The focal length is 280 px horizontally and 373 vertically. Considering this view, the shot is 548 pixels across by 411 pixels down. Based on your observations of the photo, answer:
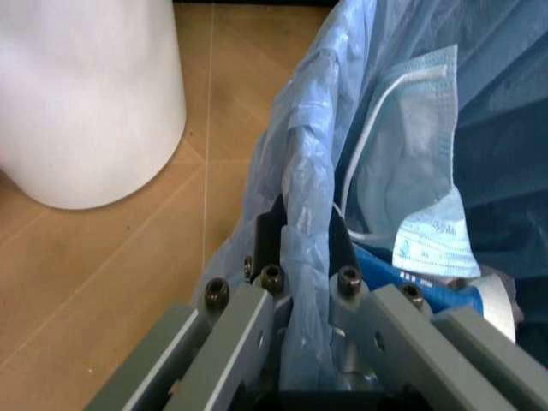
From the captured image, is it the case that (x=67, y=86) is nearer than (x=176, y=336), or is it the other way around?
(x=176, y=336)

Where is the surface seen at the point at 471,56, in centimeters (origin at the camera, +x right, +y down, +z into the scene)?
(12.6, -7.0, 17.1)

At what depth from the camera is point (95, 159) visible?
42.7cm

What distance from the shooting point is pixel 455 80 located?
171 millimetres

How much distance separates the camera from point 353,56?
5.25 inches

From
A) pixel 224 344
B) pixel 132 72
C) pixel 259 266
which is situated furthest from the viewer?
pixel 132 72

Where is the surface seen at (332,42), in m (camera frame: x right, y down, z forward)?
(0.027, -0.054, 0.120)

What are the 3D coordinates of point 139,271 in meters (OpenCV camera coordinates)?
(-0.218, 0.080, 0.464)

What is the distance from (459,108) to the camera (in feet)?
0.621

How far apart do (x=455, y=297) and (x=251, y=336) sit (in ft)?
0.406

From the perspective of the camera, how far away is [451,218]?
0.543 ft

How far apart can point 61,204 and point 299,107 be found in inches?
20.76

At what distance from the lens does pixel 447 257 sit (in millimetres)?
162

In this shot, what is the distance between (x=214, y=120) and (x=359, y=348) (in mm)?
573

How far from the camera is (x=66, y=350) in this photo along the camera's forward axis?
41.1 centimetres

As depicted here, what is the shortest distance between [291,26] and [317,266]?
0.787 meters

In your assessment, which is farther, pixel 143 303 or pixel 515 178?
pixel 143 303

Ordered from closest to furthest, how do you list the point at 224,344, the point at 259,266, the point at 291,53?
the point at 224,344 < the point at 259,266 < the point at 291,53

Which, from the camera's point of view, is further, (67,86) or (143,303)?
(143,303)

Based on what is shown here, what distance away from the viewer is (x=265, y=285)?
94 mm

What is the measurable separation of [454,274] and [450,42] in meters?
0.106

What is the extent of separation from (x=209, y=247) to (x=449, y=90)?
0.401m

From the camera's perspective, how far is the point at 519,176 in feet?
0.638
